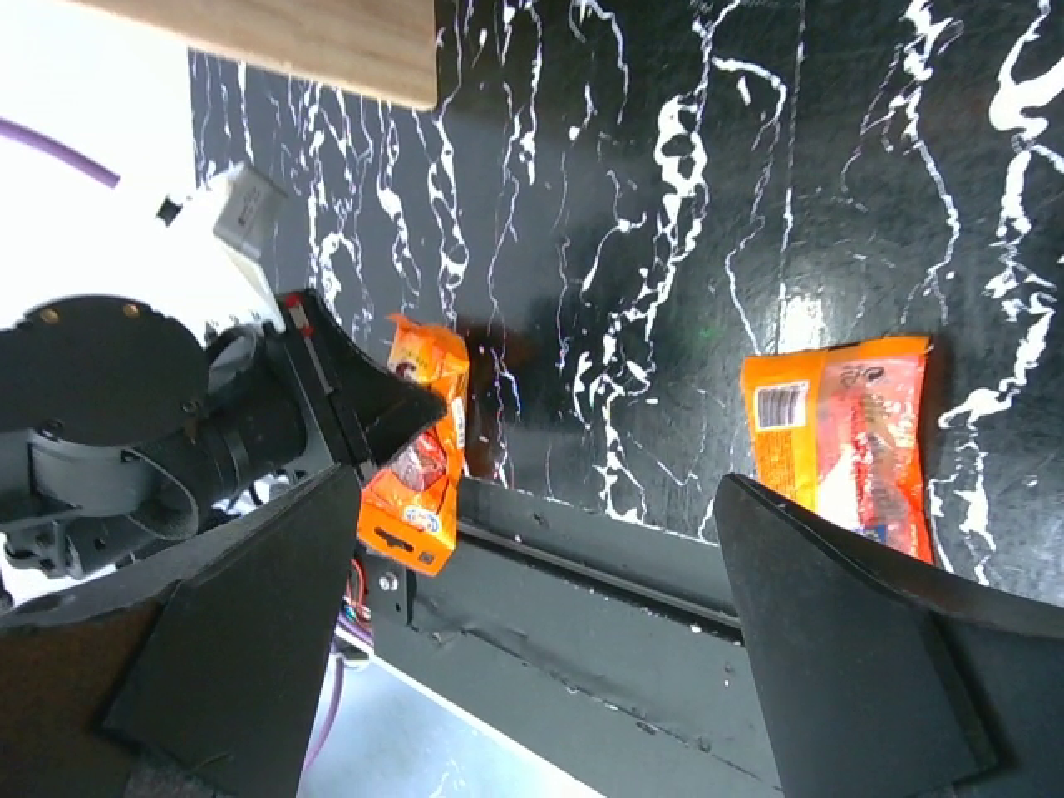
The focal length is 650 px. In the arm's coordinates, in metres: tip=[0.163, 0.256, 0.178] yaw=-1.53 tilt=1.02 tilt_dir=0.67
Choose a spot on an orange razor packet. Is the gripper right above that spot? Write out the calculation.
Orange razor packet: at (833, 414)
Spot straight below the gripper: (792, 423)
Offset right in the picture ≈ 0.015 m
Offset up in the picture ≈ 0.004 m
Picture right, in the arm's axes = (cos(yaw), sin(yaw)) = (cos(-1.53), sin(-1.53)) = (0.041, -0.999)
Picture up, in the arm's axes = (-sin(yaw), cos(yaw)) = (0.999, 0.041)
Move = offset right · picture right + offset up · picture up = 0.015 · (0.041, -0.999) + 0.004 · (0.999, 0.041) = (0.005, -0.015) m
Target = tip + move = (0.163, 0.256) + (0.005, -0.015) = (0.168, 0.241) m
Length of the move = √(0.005² + (-0.015)²) = 0.016 m
Lined up (within 0.02 m)? 0.016 < 0.02, so yes
